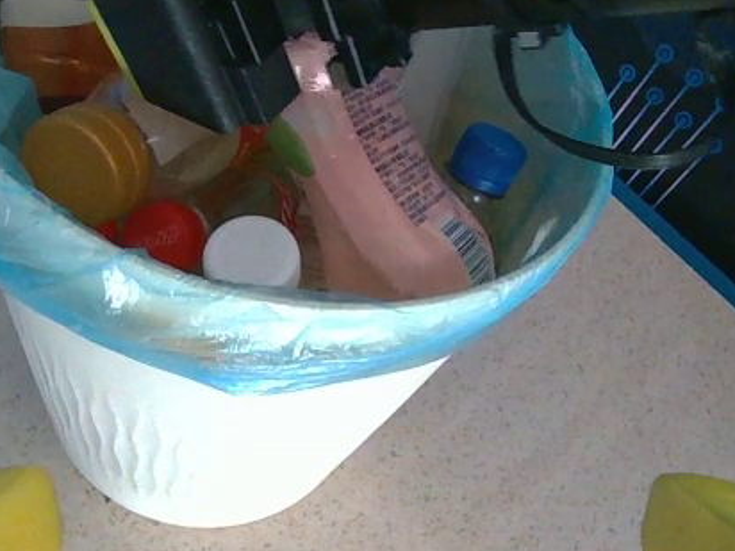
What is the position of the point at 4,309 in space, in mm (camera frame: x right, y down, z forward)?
(-255, 24, 476)

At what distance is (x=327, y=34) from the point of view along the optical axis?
0.616 ft

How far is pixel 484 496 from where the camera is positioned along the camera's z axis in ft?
1.648

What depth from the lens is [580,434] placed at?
556mm

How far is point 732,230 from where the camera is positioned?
701 millimetres

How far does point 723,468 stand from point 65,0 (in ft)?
1.897

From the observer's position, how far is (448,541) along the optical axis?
1.563ft

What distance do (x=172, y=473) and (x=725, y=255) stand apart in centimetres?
61.4

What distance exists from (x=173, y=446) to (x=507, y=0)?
8.45 inches

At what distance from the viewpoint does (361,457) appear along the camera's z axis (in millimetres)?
491

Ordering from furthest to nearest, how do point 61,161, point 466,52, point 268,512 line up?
point 268,512, point 466,52, point 61,161

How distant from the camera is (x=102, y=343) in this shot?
0.640 feet

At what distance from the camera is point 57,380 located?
27.4 centimetres

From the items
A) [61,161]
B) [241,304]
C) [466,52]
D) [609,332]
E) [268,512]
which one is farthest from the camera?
[609,332]

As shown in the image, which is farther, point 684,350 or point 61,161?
point 684,350

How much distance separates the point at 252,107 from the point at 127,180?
57mm

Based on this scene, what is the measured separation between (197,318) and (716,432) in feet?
1.784

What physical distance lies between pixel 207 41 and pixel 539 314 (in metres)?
0.475

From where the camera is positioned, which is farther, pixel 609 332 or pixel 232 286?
pixel 609 332

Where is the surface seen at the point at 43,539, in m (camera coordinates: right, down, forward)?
(-0.042, 0.035, 0.090)

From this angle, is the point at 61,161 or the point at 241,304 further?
the point at 61,161

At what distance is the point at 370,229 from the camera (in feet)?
0.805

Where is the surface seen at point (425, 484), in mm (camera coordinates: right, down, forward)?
(40, 147, 496)
